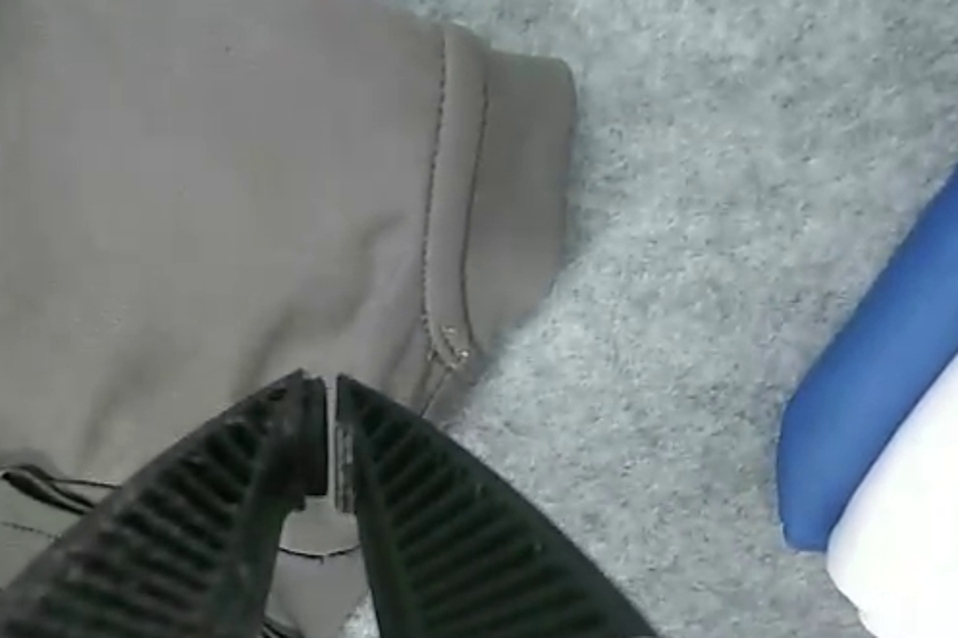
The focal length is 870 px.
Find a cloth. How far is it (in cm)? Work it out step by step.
Pixel: (937, 290)
Edges: (862, 303), (946, 364)
Apparent size = √((946 - 862)² + (364 - 303)²) = 104 px
Physical size ≈ 2.1 cm
Depth = focal length × physical size / apparent size = 870 × 2.1 / 104 = 17.6 cm
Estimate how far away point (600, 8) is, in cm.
16.5
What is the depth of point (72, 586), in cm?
8.8
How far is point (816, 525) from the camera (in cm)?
18.1
